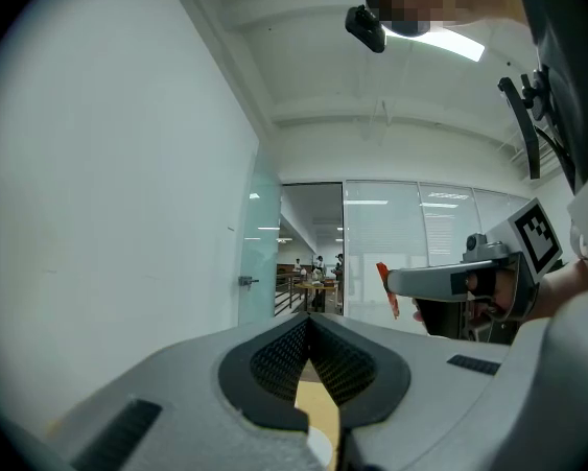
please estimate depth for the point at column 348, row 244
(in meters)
Around 1.88 m

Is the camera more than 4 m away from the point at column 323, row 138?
Nope

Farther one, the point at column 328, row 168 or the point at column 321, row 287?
The point at column 321, row 287

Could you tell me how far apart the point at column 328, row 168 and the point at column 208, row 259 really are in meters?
Around 1.93 m

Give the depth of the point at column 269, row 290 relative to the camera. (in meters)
Around 1.86 m

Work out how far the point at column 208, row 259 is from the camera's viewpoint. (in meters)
Around 0.99 m

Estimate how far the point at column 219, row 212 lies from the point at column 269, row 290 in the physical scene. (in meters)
Around 1.16 m

